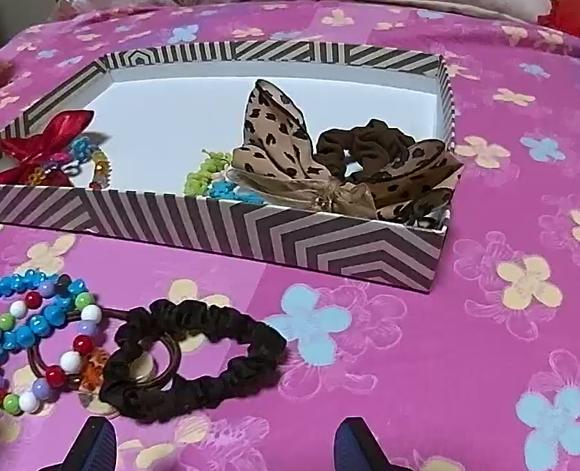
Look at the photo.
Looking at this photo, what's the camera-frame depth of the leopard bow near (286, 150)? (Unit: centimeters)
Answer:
24.1
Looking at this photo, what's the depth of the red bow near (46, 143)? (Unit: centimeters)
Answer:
30.2
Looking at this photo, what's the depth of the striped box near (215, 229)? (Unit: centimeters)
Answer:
20.7
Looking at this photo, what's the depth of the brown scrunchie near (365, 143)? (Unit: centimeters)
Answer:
24.1
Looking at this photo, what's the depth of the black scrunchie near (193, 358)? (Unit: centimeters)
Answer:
17.6
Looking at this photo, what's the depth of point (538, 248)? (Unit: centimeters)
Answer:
21.5
